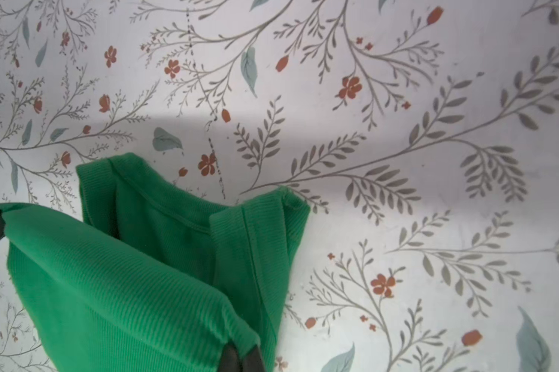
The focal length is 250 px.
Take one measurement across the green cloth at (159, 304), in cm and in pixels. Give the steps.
Actual size ≈ 18.4 cm
Edges: (9, 271), (277, 331)
Size in the image = √((277 − 9)² + (331 − 271)²) = 275 px
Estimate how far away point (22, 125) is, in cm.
29.5
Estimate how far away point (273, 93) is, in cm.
17.5
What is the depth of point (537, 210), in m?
0.124
